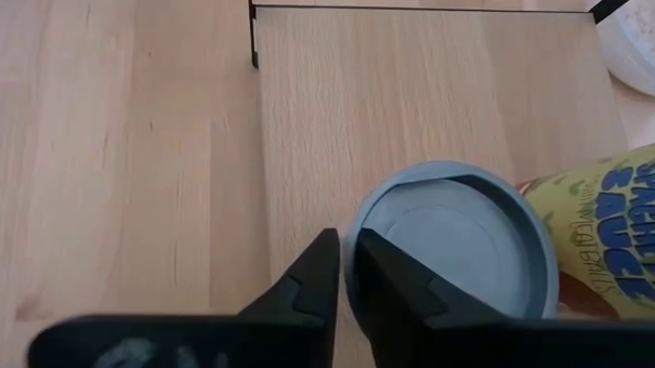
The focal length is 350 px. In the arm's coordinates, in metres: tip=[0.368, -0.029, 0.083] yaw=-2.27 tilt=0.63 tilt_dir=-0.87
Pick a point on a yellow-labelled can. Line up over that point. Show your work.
Yellow-labelled can: at (607, 218)
Where the gripper would land: (317, 262)
Gap right in the picture ≈ 0.081 m
Gap up in the picture ≈ 0.011 m
Picture right, in the arm's axes = (cos(yaw), sin(yaw)) = (cos(-2.27), sin(-2.27)) = (-0.644, -0.765)
Picture up, in the arm's axes = (-sin(yaw), cos(yaw)) = (0.765, -0.644)
Move = gap right · picture right + gap up · picture up = 0.081 · (-0.644, -0.765) + 0.011 · (0.765, -0.644) = (-0.044, -0.069) m
New position = tip + move = (0.368, -0.029) + (-0.044, -0.069) = (0.324, -0.098) m
Length of the move = √((-0.044)² + (-0.069)²) = 0.082 m
Lined up before moving (within 0.02 m)? 0.082 ≥ 0.02, so no
